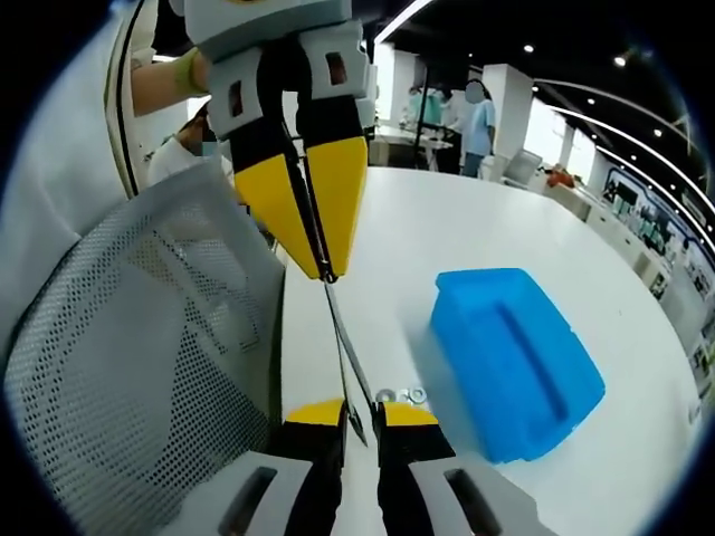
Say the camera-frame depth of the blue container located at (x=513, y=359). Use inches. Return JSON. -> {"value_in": 7.4}
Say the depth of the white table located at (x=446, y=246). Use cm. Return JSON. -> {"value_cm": 33.4}
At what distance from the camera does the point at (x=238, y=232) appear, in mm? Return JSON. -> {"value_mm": 214}
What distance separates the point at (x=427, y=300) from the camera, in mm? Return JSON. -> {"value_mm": 246}
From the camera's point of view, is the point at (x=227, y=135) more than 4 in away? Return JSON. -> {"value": false}
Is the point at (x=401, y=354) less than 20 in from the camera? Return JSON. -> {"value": true}
